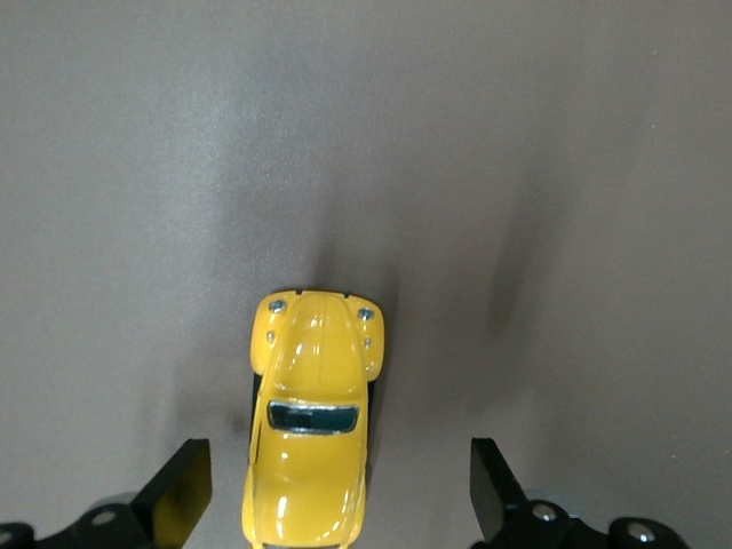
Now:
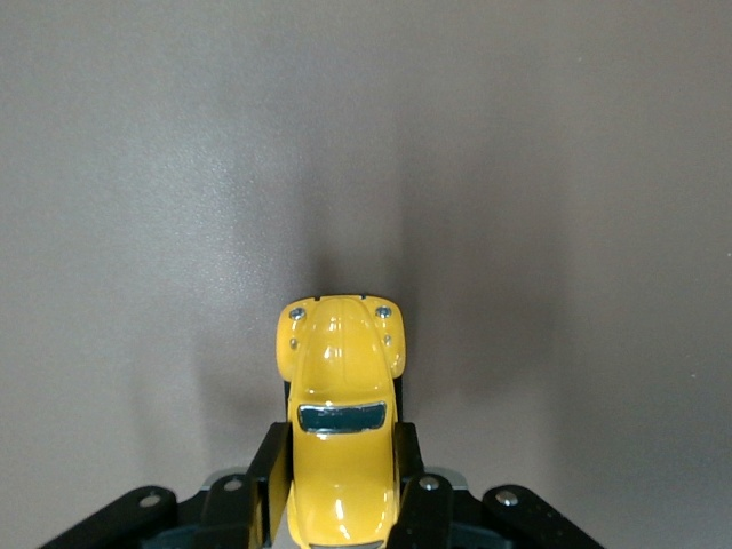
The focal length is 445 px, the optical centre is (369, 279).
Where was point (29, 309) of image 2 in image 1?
[47, 220]
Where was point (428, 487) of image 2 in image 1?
on the gripper
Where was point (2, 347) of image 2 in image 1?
[9, 251]
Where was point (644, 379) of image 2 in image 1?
[627, 448]
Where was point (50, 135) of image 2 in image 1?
[120, 51]
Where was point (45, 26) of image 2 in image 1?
out of view
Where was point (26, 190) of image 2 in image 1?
[79, 99]
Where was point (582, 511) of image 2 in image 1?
out of view
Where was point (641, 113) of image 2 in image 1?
[695, 195]
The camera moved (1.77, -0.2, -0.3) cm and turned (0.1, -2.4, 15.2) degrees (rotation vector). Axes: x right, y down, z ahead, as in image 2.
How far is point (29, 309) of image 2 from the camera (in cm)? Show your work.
Same point in image 1: (47, 220)
Lens distortion: small
Without the rotation = (47, 220) rotated by (-0.1, 2.4, -15.2) degrees = (71, 304)
Disparity in x = 71 − 29 = 42 px
Pixels from centre = 71 − 369 = -298 px
Depth = (focal length × move right − pixels from centre × move ahead) ÷ disparity = (445 × 1.77 − (-298) × (-0.3)) ÷ 42 = (787.65 − 89.4) ÷ 42 = 698.25 ÷ 42 = 16.6 cm
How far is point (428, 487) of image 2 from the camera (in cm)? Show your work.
Same point in image 1: it moves with the camera, so can't triangulate
Depth ≈ 11.5 cm
